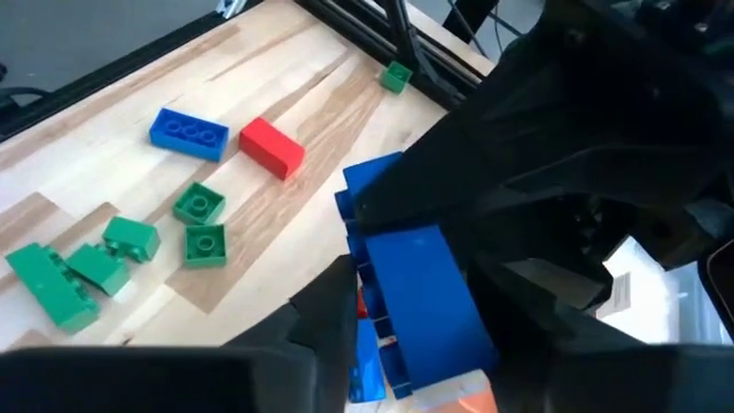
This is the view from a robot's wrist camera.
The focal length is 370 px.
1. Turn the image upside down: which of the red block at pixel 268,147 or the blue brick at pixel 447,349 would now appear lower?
the red block
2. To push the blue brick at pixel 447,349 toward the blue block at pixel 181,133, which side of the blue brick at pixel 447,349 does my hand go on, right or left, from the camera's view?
right
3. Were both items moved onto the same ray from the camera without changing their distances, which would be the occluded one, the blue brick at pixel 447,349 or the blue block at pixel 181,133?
the blue block
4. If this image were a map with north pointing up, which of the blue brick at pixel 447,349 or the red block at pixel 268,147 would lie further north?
the red block
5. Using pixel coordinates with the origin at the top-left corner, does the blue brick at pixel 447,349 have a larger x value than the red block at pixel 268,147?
yes
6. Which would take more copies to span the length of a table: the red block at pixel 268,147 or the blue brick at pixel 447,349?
the blue brick
